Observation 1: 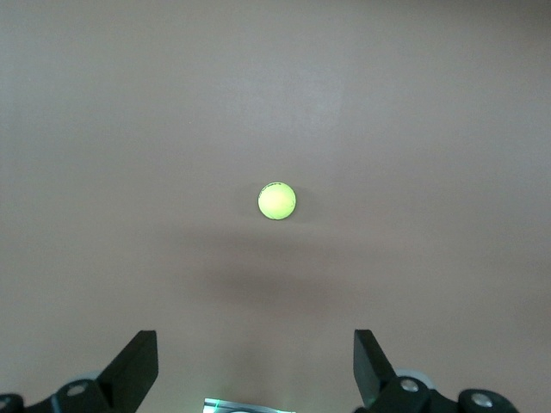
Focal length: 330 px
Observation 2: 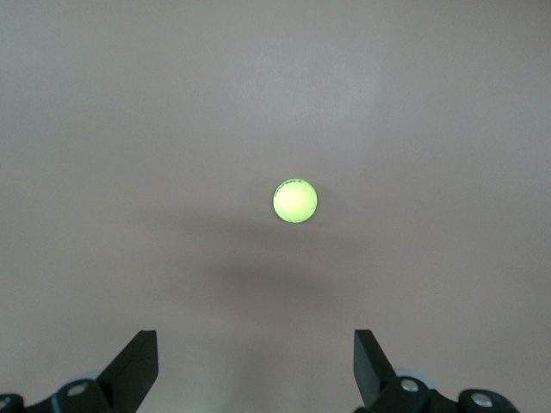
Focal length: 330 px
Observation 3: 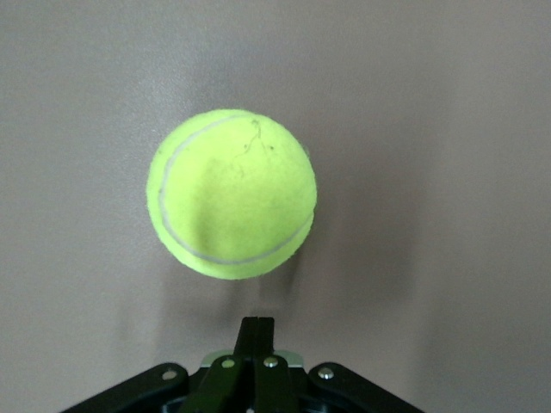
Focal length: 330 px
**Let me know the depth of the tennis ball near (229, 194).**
Around 10.4 centimetres

